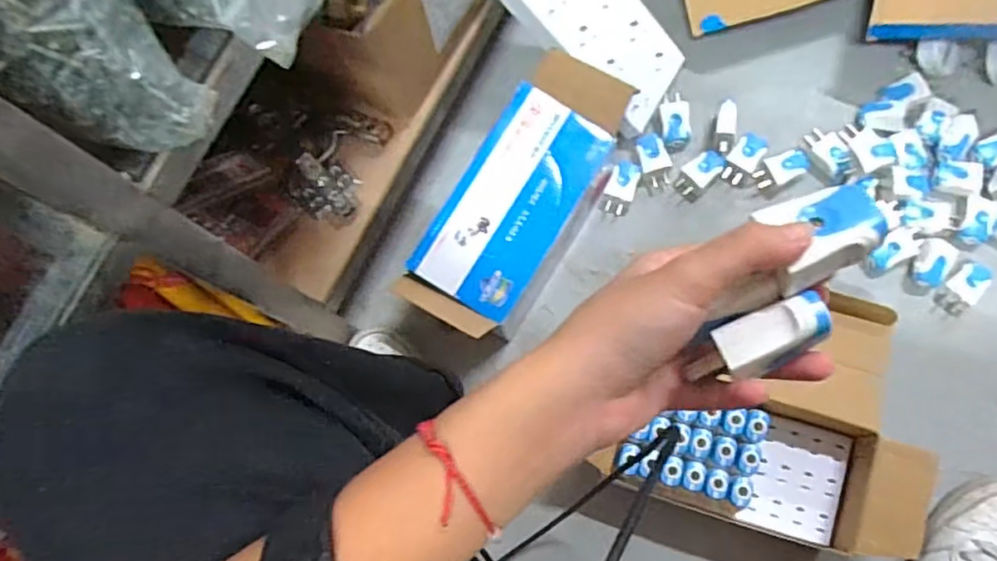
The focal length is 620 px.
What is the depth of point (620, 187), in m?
0.646
